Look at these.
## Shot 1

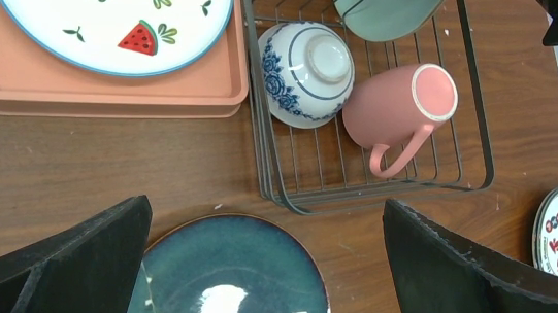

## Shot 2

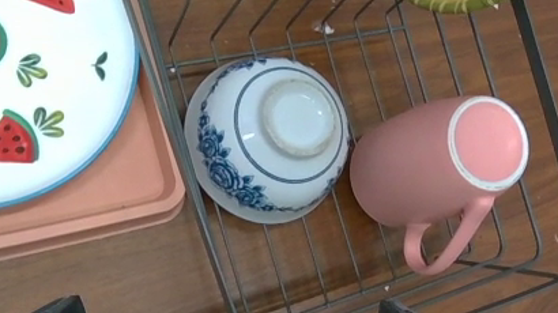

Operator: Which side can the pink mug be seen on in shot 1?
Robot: right
